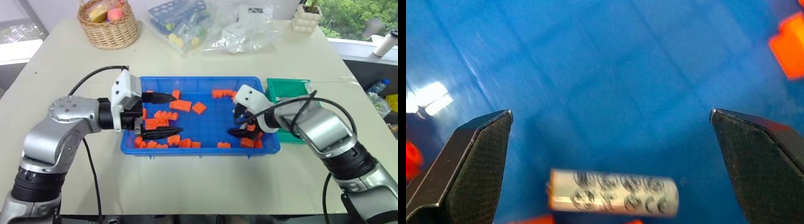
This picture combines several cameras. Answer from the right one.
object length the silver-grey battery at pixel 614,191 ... 1.9 inches
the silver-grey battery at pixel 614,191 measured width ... 0.6 inches
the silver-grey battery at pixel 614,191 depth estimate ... 4.2 inches
